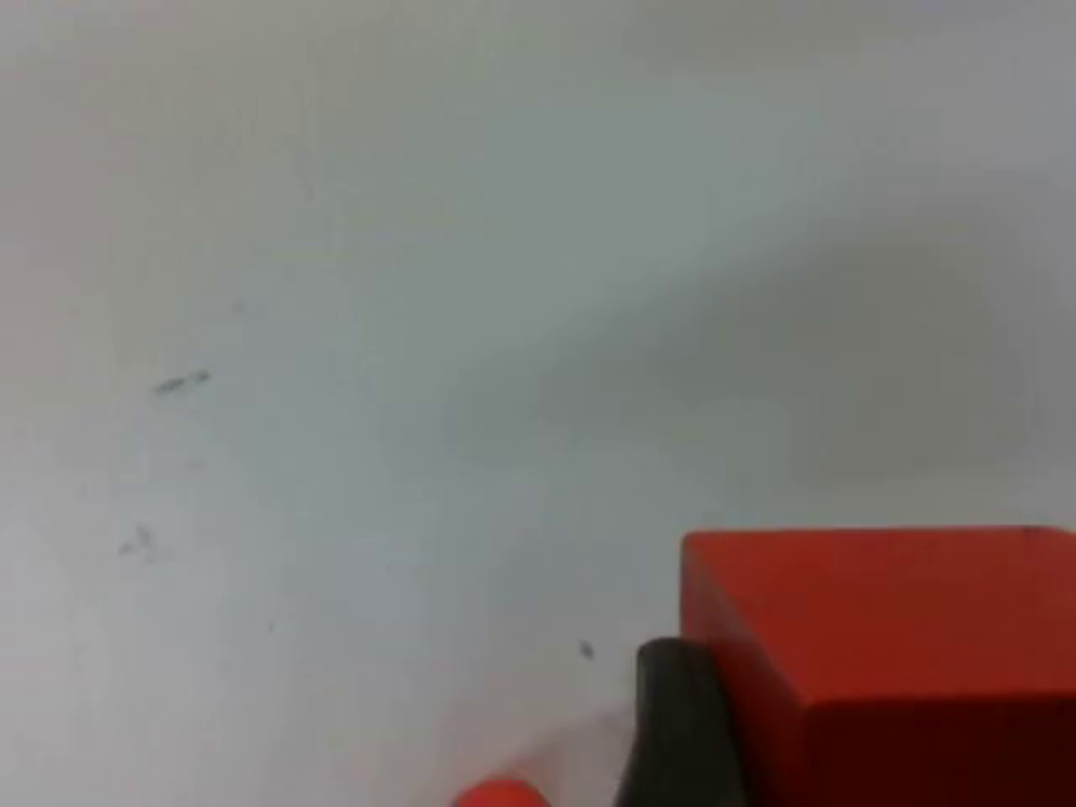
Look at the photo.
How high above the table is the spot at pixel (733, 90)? 0.0 inches
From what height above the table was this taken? 8.7 inches
